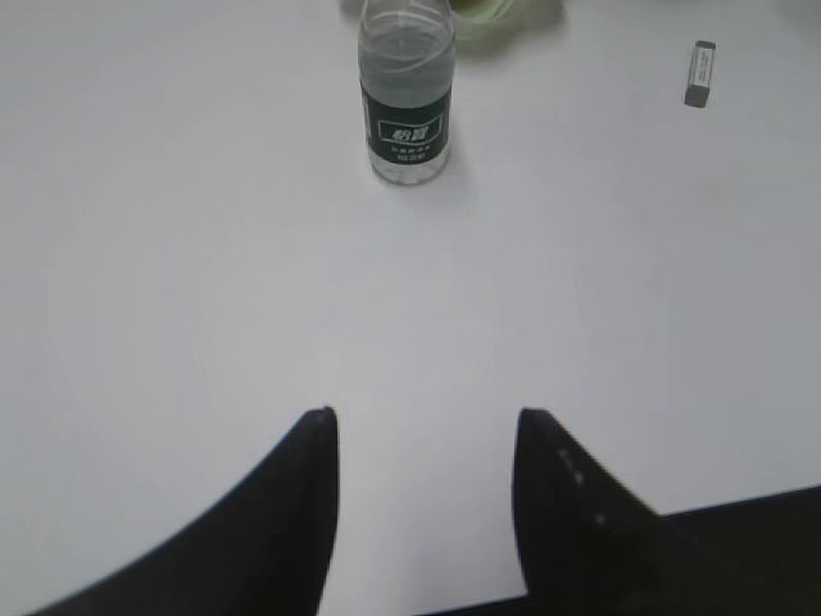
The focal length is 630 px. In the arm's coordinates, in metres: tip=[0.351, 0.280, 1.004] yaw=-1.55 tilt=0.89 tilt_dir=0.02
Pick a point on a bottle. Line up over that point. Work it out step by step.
Bottle: at (406, 35)
Spot straight below the gripper: (417, 586)
Gap right in the picture ≈ -0.007 m
Gap up in the picture ≈ 0.270 m
Picture right, in the arm's axes = (cos(yaw), sin(yaw)) = (cos(-1.55), sin(-1.55)) = (0.021, -1.000)
Picture up, in the arm's axes = (-sin(yaw), cos(yaw)) = (1.000, 0.021)
Move = gap right × picture right + gap up × picture up = -0.007 × (0.021, -1.000) + 0.270 × (1.000, 0.021) = (0.270, 0.013) m
New position = tip + move = (0.351, 0.280) + (0.270, 0.013) = (0.621, 0.293) m
Length of the move = √(0.270² + 0.013²) = 0.270 m
Lined up already (within 0.02 m)? 0.270 ≥ 0.02, so no
